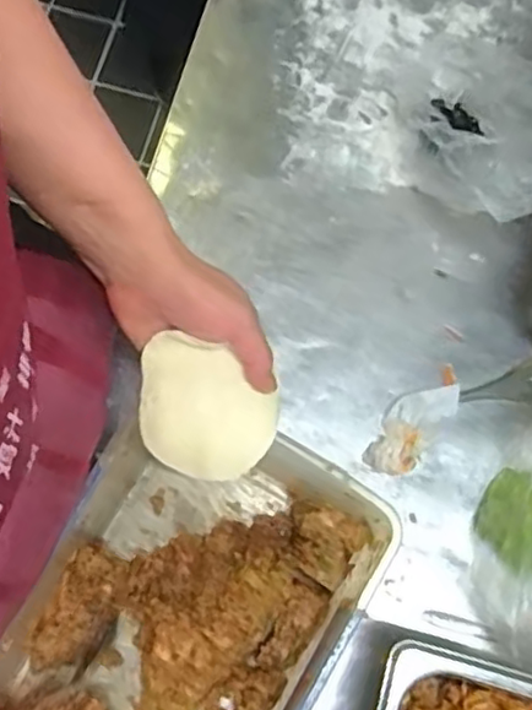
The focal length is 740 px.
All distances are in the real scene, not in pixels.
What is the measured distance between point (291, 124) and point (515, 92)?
183mm

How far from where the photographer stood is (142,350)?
0.477 metres

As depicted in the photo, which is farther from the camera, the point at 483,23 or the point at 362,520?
the point at 483,23

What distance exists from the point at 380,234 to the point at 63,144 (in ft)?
1.029

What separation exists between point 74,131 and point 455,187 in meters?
0.358

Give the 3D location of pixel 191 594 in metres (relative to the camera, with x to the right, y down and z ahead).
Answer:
(-0.054, 0.174, 0.520)

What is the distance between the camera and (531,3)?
28.17 inches

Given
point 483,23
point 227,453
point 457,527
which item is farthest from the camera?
point 483,23

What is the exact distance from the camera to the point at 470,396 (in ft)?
2.016

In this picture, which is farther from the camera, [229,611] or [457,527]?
[457,527]

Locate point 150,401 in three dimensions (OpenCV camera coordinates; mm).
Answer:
(-78, 32, 483)

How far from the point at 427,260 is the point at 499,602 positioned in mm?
280

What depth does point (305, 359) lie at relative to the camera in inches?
24.14

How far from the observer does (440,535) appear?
581 mm

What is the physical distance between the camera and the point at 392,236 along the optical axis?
643 mm

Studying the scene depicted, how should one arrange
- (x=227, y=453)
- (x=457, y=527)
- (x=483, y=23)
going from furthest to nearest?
(x=483, y=23)
(x=457, y=527)
(x=227, y=453)

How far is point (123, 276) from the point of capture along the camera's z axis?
44.1cm

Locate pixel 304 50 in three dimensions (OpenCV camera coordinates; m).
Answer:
(0.031, -0.269, 0.691)

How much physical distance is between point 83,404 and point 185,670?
205mm

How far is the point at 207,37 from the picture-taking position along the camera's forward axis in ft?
2.266

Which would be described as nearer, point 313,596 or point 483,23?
point 313,596

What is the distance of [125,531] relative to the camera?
1.843 ft

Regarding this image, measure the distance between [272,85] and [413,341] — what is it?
260 mm
